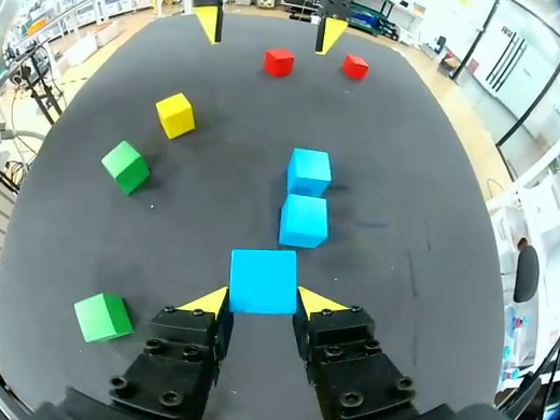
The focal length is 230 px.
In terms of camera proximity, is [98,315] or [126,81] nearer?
[98,315]

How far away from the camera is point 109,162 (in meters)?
0.15

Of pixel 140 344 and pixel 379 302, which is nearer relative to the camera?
pixel 140 344

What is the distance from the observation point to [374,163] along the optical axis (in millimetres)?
236

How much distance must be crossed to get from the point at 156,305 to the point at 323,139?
225 mm

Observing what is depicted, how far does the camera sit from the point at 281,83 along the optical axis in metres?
0.27

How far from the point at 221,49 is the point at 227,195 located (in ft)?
0.93

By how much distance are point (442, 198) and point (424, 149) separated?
0.08m

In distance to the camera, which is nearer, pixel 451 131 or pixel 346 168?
pixel 346 168

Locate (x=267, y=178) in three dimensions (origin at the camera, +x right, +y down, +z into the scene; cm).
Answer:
(-1.1, -2.9, 20.3)

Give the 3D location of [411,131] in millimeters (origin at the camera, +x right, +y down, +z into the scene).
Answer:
(196, -115, 282)

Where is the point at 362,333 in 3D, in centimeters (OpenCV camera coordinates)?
(2.8, 4.2, 6.5)

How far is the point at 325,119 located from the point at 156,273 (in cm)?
23.9

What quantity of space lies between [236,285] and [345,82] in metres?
0.33

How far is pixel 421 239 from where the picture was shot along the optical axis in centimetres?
20.5

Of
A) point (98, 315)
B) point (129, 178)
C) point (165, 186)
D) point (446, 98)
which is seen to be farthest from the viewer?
point (446, 98)

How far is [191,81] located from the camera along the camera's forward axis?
25.0 cm

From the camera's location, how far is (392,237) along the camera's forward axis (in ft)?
0.65

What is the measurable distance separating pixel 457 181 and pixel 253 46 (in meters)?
0.39

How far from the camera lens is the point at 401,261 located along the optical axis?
0.623 feet

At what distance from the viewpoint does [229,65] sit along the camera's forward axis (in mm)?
278

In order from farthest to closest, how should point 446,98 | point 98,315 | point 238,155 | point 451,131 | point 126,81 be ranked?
point 446,98 > point 451,131 > point 126,81 > point 238,155 > point 98,315

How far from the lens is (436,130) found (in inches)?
12.02
